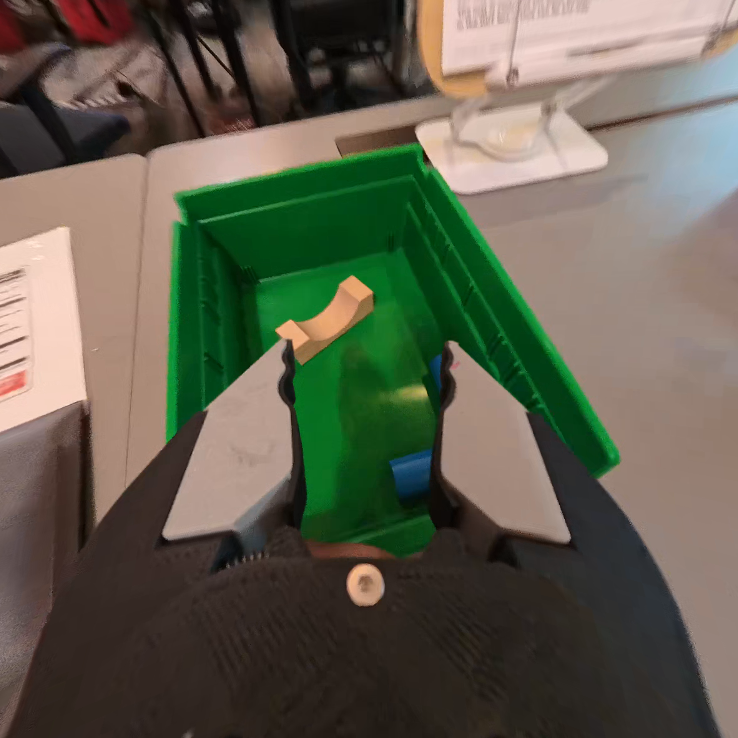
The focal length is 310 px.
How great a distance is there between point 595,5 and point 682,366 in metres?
0.314

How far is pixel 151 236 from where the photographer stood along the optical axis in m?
0.377

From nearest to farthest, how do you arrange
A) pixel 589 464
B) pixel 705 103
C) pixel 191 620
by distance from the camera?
pixel 191 620 < pixel 589 464 < pixel 705 103

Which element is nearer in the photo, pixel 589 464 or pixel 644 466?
pixel 589 464

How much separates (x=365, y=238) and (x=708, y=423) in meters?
0.345

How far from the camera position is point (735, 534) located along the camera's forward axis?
21.9 cm

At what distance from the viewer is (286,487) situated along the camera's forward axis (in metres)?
0.070

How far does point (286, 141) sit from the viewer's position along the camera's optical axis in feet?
1.512

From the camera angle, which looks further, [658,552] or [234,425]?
[658,552]

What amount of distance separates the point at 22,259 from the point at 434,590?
0.550m

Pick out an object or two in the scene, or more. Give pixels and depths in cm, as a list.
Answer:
- white sheet (36, 319): 32.5 cm
- green bin (303, 223): 29.6 cm
- pale wooden arch block (325, 319): 29.7 cm
- blue block (411, 475): 21.6 cm

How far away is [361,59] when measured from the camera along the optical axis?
1520 mm

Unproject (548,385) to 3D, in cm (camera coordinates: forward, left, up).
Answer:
(17.9, -10.4, -0.9)

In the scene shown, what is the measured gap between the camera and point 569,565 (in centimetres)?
5.6

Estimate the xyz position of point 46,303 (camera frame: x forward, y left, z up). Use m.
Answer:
(0.334, 0.348, 0.071)

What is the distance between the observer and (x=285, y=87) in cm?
208.7

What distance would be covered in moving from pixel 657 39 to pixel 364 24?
170.7 centimetres

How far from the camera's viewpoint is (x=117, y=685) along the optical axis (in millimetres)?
40
